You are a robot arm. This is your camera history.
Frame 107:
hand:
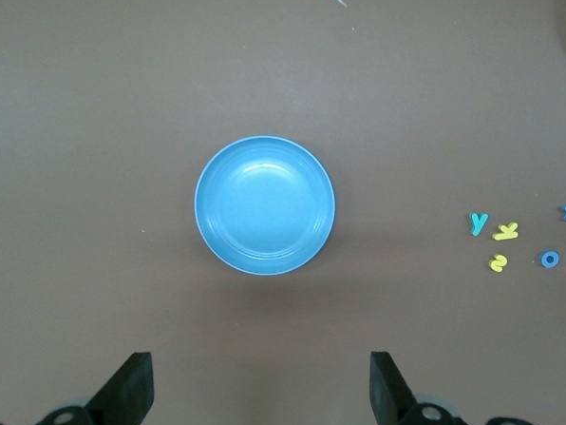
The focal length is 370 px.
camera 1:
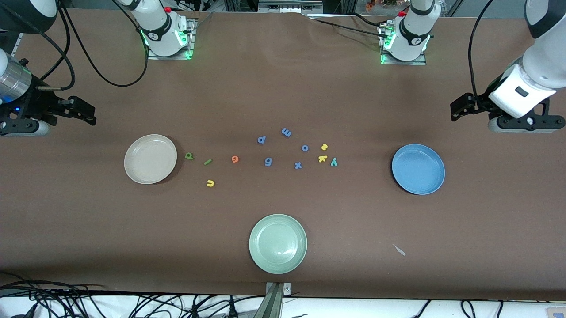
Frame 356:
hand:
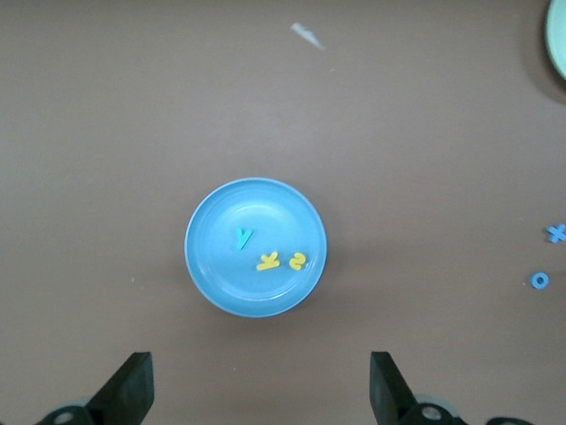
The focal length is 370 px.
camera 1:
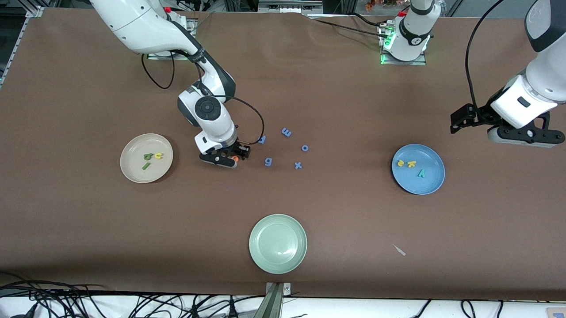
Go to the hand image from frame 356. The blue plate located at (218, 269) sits 53.0 cm from the camera.
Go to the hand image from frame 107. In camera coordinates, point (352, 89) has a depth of 51.3 cm.
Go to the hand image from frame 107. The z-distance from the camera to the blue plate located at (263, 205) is 53.5 cm.
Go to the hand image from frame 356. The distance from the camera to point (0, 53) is 51.0 cm.
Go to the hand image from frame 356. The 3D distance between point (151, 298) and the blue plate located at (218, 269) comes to 11.0 cm.
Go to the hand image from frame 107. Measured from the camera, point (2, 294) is 57.4 cm away.
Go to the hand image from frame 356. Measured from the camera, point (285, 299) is 52.5 cm away.
